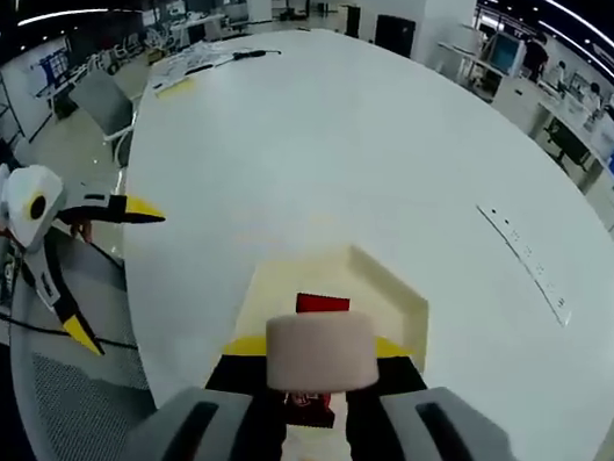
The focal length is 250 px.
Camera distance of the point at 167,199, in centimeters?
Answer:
The point at 167,199 sits about 37.1 centimeters away.
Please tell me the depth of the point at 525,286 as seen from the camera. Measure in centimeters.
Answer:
Estimated at 27.3 centimeters.
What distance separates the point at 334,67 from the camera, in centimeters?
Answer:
Close to 73.4 centimeters.
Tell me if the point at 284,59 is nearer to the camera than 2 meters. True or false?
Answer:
true
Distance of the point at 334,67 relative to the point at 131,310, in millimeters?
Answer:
Just about 902 millimeters.
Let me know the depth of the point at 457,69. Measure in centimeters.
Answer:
About 220.2 centimeters from the camera.
